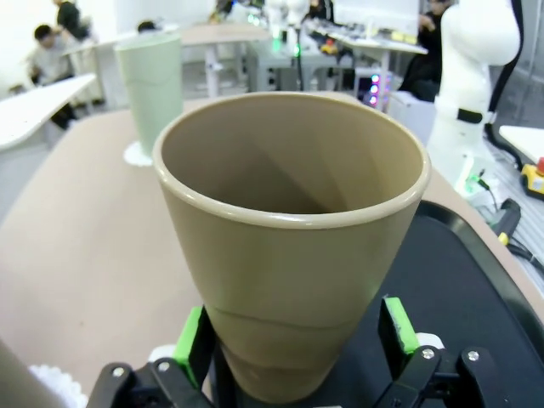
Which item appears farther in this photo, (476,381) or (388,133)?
(388,133)

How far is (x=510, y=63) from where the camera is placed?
388 millimetres

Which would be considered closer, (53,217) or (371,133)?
(371,133)

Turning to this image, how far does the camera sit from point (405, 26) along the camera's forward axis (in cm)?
159.4

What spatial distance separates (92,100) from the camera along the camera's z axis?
298.0 centimetres

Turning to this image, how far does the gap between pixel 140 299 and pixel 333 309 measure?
0.635ft

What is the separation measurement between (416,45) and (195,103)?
179.4cm

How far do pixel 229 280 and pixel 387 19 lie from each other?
212.5 centimetres

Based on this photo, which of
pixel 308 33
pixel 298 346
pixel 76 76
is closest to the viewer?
pixel 298 346

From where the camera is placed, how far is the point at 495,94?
0.46 meters

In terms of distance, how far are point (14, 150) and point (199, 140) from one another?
2.592ft

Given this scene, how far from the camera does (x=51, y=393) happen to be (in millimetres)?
154

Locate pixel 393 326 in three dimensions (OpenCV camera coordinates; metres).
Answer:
(0.047, 0.045, 0.109)

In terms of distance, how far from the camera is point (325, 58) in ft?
5.62

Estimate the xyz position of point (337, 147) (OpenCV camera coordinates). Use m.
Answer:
(0.028, -0.027, 0.129)

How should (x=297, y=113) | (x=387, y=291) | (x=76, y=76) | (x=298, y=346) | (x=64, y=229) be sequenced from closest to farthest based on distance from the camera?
(x=298, y=346)
(x=297, y=113)
(x=387, y=291)
(x=64, y=229)
(x=76, y=76)

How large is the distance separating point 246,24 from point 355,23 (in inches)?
35.40

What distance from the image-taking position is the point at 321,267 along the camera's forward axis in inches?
2.81

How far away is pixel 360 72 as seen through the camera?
2582mm

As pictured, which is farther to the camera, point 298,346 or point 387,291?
point 387,291

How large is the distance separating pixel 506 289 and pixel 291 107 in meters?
0.25

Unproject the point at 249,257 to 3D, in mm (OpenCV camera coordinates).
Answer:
(-5, 11, 71)

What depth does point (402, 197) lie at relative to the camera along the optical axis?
70 mm
